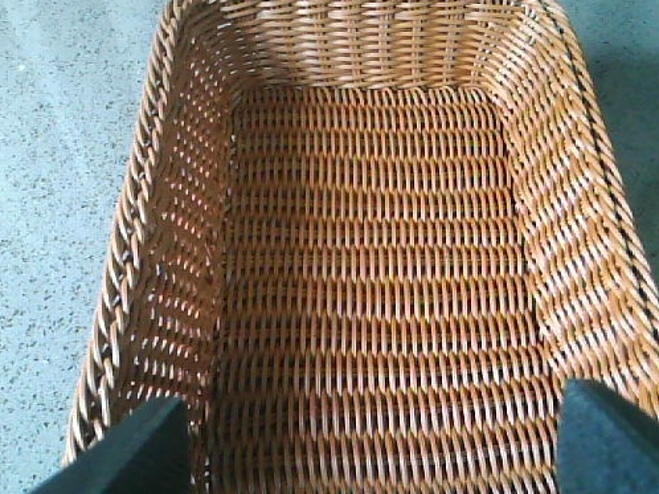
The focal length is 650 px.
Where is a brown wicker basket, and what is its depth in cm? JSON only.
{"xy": [376, 247], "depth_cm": 36.2}
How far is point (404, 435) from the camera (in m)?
0.30
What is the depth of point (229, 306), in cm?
33.9
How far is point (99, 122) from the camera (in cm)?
42.2
